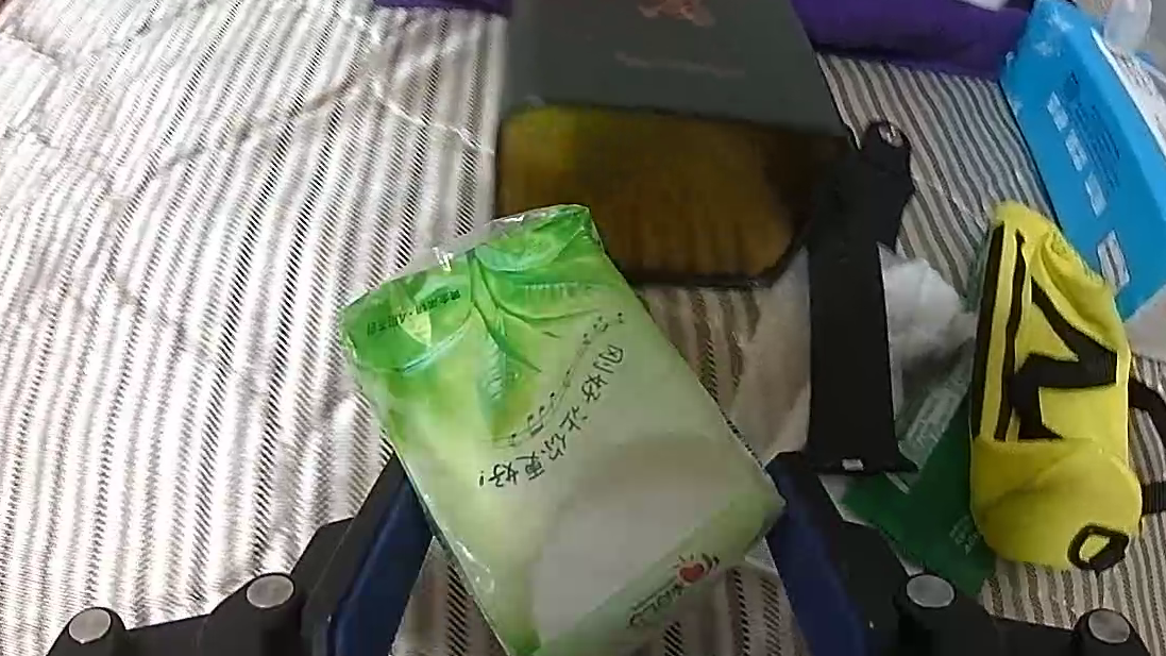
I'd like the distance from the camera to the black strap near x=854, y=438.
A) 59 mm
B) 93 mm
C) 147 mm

C

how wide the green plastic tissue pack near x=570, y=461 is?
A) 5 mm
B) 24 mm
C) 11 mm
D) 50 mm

D

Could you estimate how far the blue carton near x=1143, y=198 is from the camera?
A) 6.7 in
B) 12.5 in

A

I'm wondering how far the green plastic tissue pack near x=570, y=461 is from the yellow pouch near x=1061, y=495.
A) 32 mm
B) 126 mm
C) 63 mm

B

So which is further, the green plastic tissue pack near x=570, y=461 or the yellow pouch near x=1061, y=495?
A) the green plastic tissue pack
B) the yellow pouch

B

